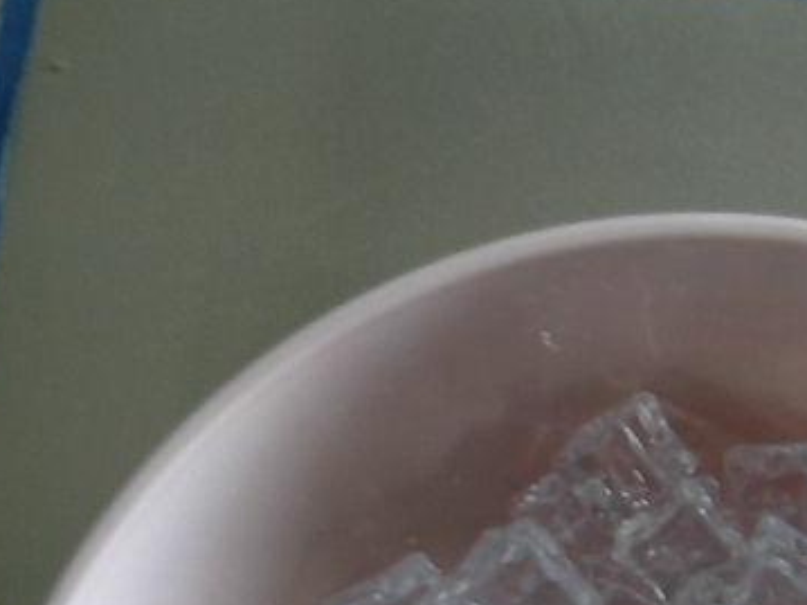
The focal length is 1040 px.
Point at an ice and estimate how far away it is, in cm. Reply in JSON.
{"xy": [776, 477], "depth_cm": 19.9}
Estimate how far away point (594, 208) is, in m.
0.248
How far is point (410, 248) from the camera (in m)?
0.249
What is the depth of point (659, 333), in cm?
17.5
